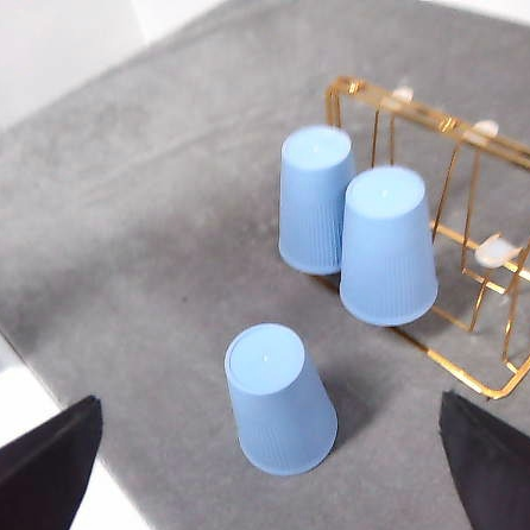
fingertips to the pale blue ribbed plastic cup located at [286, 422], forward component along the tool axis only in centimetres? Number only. 20.3
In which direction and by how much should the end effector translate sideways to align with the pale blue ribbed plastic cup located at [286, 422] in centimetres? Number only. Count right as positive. +1.0
